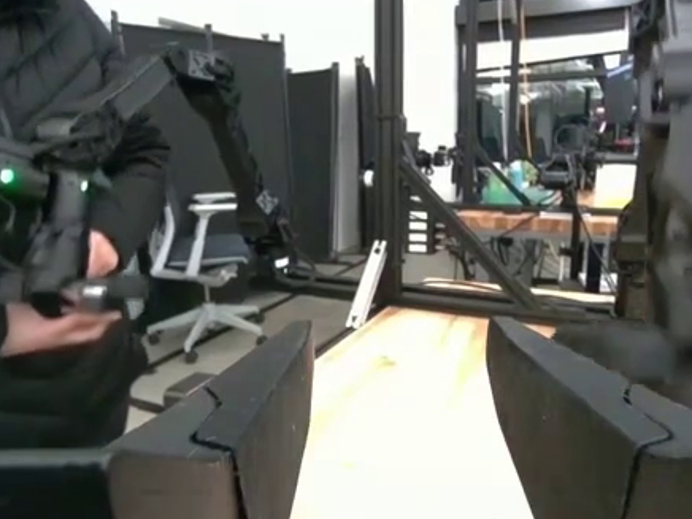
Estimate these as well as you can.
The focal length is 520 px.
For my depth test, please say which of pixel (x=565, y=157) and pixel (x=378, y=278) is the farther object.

pixel (x=565, y=157)

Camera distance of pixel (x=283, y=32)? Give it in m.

3.873

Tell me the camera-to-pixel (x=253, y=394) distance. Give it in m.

0.072

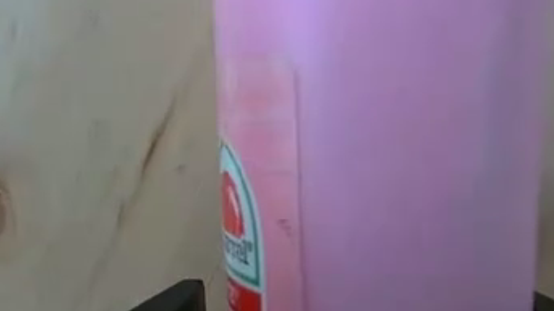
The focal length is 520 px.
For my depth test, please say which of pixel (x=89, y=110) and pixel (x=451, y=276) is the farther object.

pixel (x=89, y=110)

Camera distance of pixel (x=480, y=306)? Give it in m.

0.068

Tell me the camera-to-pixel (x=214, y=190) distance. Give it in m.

0.109

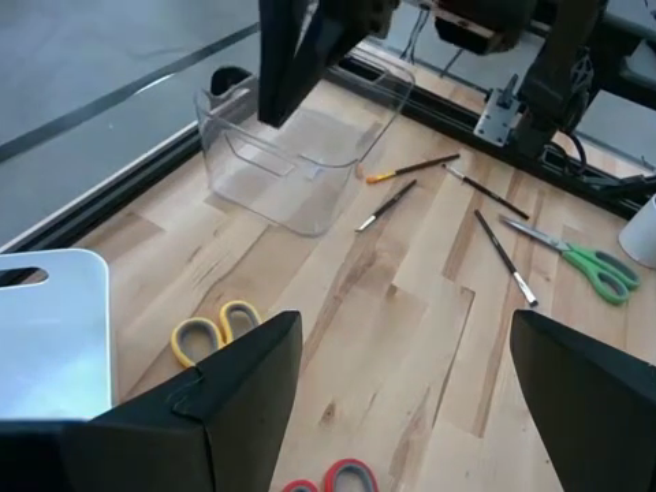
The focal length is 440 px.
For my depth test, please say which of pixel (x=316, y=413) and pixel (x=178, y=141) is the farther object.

pixel (x=178, y=141)

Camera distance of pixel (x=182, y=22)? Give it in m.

2.533

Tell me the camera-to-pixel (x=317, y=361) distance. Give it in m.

0.386

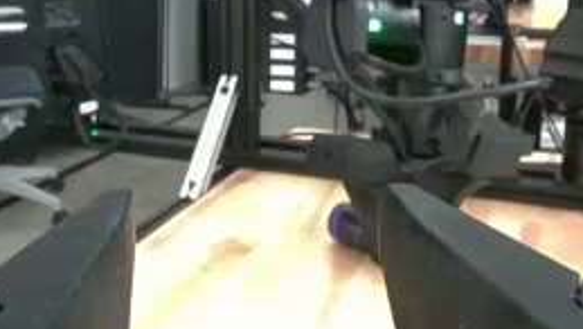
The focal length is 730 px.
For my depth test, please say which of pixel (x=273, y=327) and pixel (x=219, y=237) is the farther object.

pixel (x=219, y=237)

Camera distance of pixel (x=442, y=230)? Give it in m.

0.093

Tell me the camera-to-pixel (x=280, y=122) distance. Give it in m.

0.967

